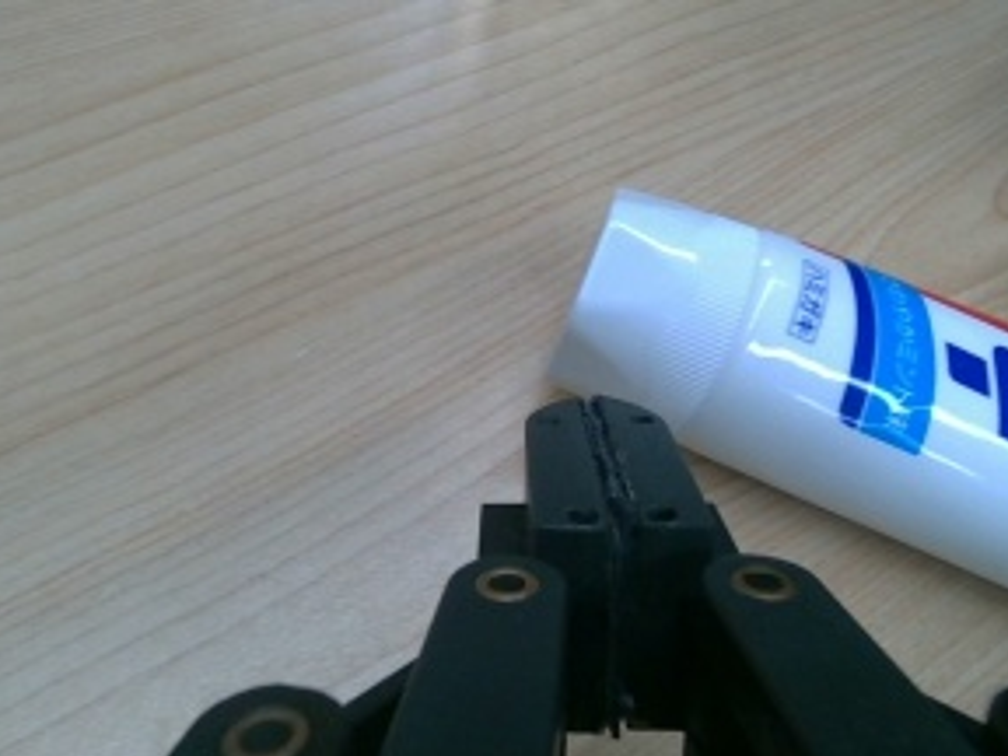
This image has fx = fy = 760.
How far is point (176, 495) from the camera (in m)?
0.134
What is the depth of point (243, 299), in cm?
15.3
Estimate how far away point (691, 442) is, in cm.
13.0
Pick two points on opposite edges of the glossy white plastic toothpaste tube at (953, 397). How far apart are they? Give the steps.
True span ≈ 4.0 cm
Edges: (893, 533), (989, 316)
Apparent span = sqrt((989 - 893)^2 + (533 - 316)^2) = 237 px
